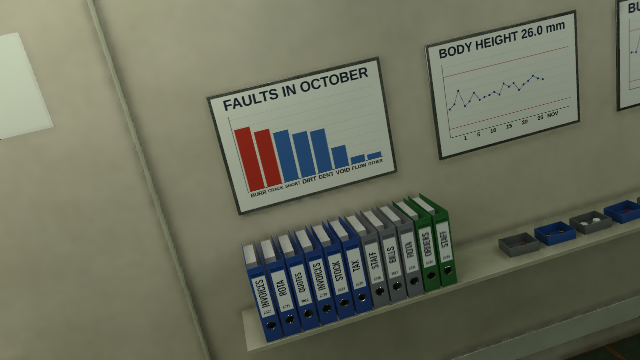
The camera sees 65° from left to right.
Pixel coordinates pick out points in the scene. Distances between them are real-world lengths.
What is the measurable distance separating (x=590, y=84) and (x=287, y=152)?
1.256m

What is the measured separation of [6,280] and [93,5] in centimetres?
97.7

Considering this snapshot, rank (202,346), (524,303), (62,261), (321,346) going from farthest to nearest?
(524,303), (321,346), (202,346), (62,261)

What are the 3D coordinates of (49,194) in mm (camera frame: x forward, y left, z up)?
(1680, 903, -48)

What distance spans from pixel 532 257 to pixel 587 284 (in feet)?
2.049

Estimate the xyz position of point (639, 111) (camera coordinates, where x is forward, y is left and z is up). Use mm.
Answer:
(2113, -1341, 288)

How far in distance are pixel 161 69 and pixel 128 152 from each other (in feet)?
0.990

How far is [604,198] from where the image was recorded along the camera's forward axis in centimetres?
219.9

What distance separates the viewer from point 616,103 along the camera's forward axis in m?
2.075

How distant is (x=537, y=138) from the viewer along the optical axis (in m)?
2.039

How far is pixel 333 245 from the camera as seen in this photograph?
66.49 inches

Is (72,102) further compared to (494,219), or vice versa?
(494,219)

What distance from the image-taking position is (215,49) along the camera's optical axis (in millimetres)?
1669

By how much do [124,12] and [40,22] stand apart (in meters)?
0.247

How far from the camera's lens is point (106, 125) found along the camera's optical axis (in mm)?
1660

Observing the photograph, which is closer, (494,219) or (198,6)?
(198,6)

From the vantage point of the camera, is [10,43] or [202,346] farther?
[202,346]

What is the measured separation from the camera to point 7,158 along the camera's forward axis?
162.1 cm

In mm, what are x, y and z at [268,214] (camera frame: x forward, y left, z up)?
(1873, 192, -128)

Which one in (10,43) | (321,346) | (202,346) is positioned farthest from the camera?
(321,346)

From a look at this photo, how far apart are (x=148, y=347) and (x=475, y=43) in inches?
65.97

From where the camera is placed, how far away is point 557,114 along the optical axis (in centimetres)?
201.9

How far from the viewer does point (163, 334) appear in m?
1.913
